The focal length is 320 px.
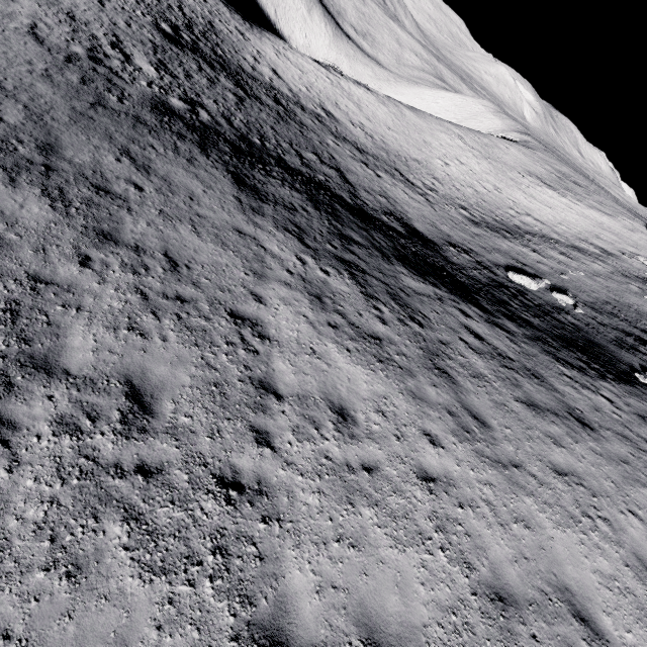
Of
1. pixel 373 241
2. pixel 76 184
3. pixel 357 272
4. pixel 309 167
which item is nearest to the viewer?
pixel 76 184

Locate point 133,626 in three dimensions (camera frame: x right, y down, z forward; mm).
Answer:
(-2428, 3879, 4145)

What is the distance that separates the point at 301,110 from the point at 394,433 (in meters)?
29.6

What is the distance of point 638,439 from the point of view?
34.2 feet

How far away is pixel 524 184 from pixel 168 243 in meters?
44.0

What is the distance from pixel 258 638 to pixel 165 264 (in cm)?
801

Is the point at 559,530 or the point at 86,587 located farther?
the point at 559,530

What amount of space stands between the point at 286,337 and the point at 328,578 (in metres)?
5.17

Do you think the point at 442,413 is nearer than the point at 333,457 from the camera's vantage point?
No

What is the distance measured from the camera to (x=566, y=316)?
673 inches

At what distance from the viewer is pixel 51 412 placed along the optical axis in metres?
5.37

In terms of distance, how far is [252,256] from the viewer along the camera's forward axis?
34.7 feet

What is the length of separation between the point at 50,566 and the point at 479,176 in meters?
44.0

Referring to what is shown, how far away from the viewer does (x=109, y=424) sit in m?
5.59

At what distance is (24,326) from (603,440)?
594 inches

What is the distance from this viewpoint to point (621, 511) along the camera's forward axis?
809 centimetres

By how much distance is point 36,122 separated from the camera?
10.2 m

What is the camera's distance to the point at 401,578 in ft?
18.3

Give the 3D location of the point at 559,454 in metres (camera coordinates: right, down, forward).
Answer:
(6.47, 3.59, 8.87)

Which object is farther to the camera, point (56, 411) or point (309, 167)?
point (309, 167)

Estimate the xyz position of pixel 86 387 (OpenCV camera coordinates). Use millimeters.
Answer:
(-4274, 1157, 5832)

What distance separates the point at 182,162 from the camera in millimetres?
12773

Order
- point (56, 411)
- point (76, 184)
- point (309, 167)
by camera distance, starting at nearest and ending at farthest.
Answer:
point (56, 411) < point (76, 184) < point (309, 167)
